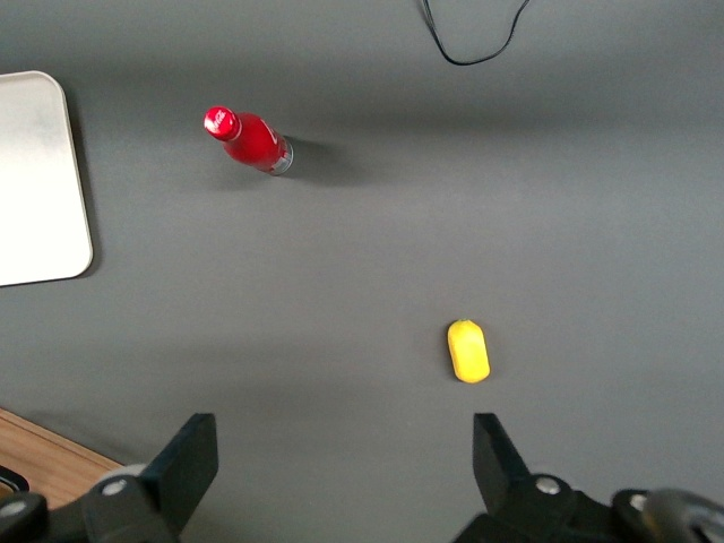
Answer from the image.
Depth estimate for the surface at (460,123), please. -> 56.6 cm
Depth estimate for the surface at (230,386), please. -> 61.2 cm
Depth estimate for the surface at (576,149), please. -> 57.1 cm
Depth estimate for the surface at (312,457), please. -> 62.8 cm
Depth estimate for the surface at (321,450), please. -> 62.7 cm
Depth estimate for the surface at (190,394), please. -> 61.4 cm
